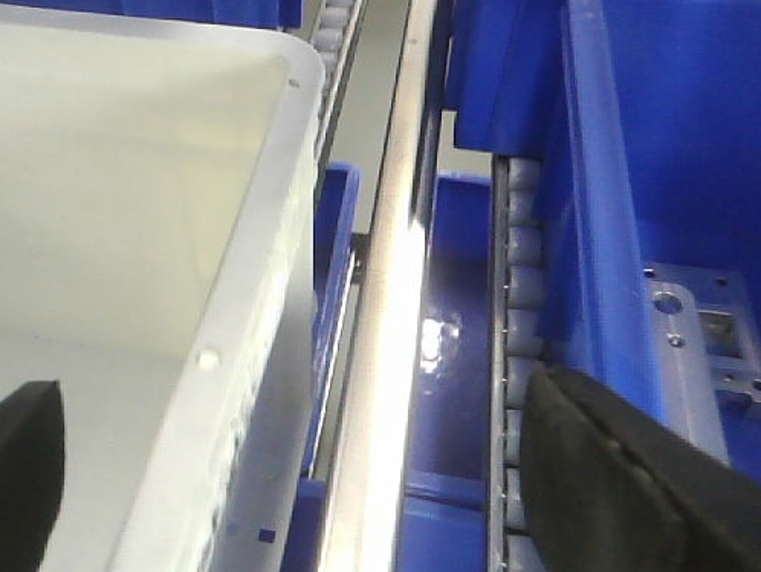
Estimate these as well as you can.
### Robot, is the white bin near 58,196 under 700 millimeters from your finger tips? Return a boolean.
true

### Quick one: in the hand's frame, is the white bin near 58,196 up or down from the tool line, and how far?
45 millimeters down

